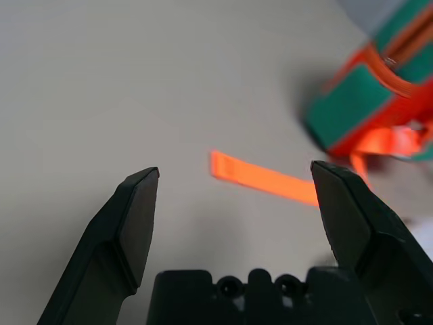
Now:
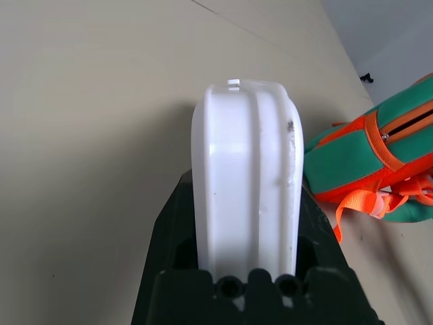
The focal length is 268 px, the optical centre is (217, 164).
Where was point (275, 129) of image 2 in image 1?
moved
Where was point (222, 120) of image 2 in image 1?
moved
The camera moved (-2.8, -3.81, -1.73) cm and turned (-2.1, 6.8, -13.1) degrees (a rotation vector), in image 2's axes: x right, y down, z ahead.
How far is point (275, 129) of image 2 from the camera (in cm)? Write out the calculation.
Same point in image 1: it moved, so can't triangulate
Depth ≈ 7.2 cm
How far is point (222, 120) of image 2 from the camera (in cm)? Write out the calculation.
Same point in image 1: it moved, so can't triangulate
Depth ≈ 7.3 cm
